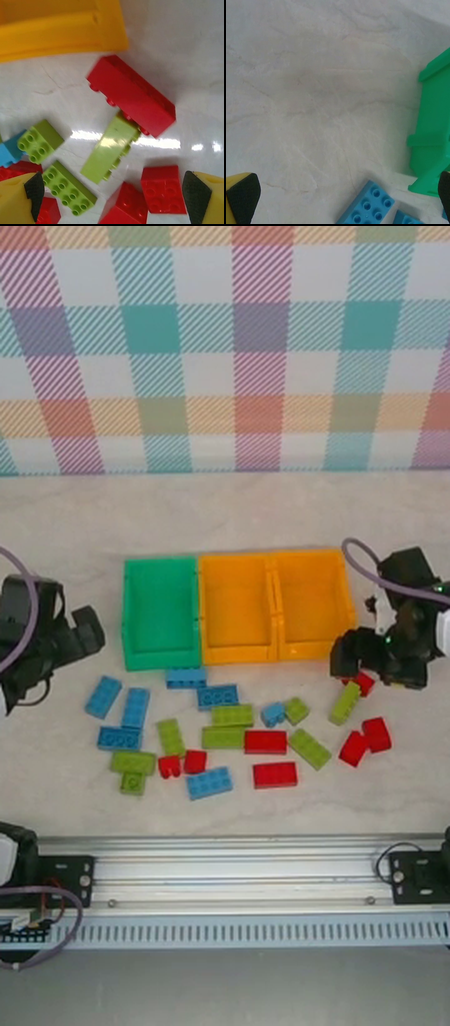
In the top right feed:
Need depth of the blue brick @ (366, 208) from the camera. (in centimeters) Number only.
19.0

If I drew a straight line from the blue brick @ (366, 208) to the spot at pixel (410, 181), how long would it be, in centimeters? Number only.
6.9

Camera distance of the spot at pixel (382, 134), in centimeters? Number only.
22.9

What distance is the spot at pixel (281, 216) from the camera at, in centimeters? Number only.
19.8

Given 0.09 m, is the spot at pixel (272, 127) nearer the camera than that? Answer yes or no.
no

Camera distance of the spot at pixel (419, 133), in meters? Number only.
0.219

